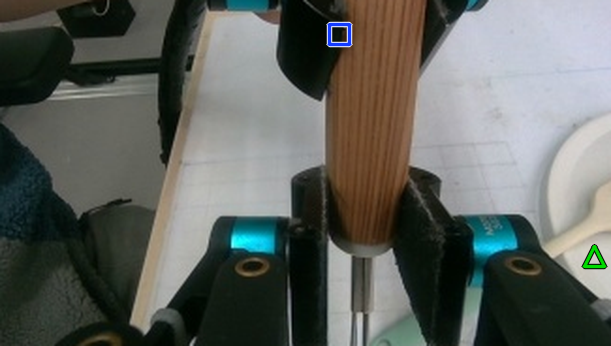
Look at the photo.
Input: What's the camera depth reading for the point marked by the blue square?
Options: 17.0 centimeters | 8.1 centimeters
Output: 8.1 centimeters
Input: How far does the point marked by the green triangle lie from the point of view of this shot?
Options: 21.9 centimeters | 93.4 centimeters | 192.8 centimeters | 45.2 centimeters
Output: 21.9 centimeters
